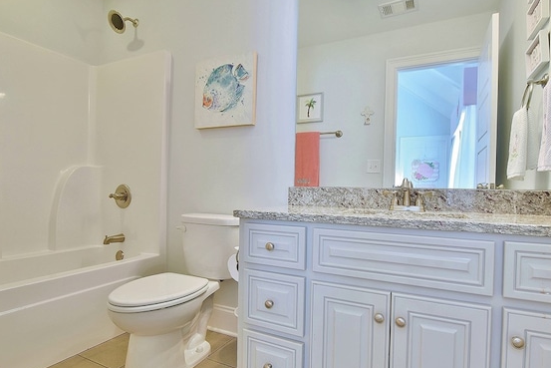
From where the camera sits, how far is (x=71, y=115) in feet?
7.72

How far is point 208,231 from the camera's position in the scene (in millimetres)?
1760

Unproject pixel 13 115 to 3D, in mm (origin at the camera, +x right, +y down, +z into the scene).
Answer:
(-1736, -455, 2037)

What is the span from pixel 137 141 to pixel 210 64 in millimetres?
799

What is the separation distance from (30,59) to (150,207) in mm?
1290

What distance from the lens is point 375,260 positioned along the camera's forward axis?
99cm

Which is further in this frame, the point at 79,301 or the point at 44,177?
the point at 44,177

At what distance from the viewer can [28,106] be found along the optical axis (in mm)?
2112

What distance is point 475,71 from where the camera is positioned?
52.7 inches

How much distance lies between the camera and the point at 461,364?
87 cm

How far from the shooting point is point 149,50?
2.29 metres

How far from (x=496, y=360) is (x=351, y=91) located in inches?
49.9

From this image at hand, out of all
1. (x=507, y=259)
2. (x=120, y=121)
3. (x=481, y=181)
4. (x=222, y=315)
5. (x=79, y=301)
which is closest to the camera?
(x=507, y=259)

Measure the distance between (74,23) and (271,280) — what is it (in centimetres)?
260

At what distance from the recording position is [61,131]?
2296mm

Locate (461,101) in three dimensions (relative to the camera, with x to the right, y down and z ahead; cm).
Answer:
(84, -37, 135)

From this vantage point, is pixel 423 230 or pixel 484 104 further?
pixel 484 104

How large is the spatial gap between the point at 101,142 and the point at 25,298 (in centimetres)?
133

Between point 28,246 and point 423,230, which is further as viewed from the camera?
point 28,246

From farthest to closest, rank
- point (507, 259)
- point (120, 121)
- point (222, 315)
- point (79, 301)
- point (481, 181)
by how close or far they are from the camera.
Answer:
point (120, 121) → point (222, 315) → point (79, 301) → point (481, 181) → point (507, 259)

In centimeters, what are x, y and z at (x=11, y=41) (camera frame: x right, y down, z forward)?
(-172, -93, 201)

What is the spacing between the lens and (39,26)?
7.34 ft

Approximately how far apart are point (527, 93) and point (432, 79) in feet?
1.21
